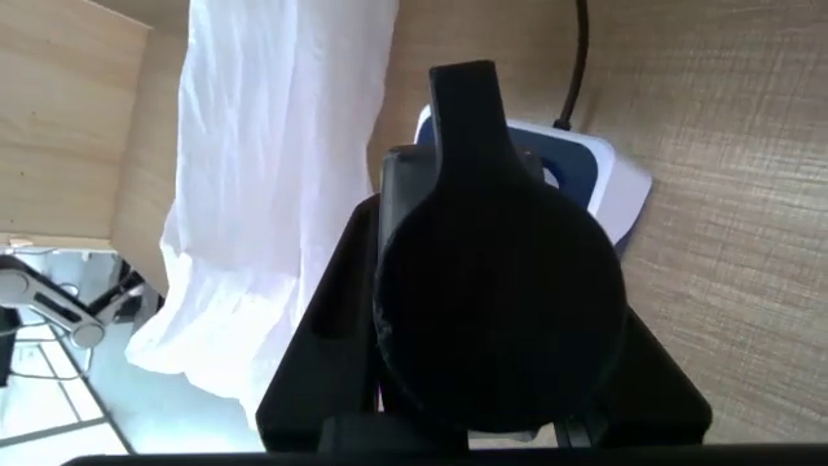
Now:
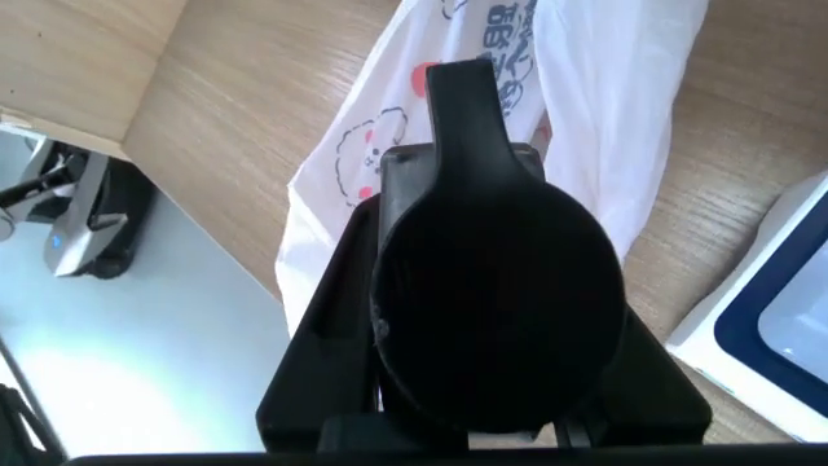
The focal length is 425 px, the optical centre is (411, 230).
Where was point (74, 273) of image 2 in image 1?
hidden
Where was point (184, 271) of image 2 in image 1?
hidden
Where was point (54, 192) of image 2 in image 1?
[130, 293]
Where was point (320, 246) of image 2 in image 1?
[172, 285]
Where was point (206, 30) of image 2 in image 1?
[143, 134]
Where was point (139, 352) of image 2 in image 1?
[218, 422]
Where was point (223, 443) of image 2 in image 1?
out of view
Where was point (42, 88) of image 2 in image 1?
[34, 213]
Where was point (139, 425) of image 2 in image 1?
out of view
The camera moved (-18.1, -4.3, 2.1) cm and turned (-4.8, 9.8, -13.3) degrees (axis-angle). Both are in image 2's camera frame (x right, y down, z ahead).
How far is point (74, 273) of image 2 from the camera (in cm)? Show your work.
Same point in image 1: hidden, so can't triangulate
Estimated depth ≈ 149.0 cm
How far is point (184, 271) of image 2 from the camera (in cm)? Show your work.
Same point in image 1: hidden, so can't triangulate
Estimated depth ≈ 146.8 cm
